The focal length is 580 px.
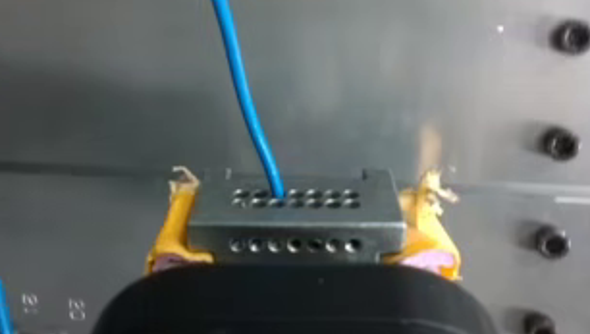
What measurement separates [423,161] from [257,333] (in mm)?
121

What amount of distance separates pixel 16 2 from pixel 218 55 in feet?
0.240

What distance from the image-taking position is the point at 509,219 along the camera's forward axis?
184 mm

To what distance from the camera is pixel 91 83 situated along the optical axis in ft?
0.657

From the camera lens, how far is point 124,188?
20.9 cm

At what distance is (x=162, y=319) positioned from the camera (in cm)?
7.8

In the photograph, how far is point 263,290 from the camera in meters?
0.082

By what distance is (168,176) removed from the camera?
20.4cm

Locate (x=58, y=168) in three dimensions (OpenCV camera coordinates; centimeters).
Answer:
(-8.6, 0.1, 21.1)

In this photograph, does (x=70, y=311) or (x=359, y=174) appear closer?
(x=359, y=174)

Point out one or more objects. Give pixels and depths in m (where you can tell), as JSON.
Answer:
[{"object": "connector", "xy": [292, 217], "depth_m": 0.115}, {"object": "blue cable", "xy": [236, 78]}]

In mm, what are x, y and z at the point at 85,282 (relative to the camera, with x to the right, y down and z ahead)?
(-80, 44, 222)

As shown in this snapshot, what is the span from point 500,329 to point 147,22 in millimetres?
155

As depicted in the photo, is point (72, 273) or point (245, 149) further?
point (72, 273)

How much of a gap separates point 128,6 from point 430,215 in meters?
0.123

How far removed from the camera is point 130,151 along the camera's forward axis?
20.4 cm

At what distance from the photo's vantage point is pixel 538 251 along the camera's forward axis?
0.601ft

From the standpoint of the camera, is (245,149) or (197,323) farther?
(245,149)
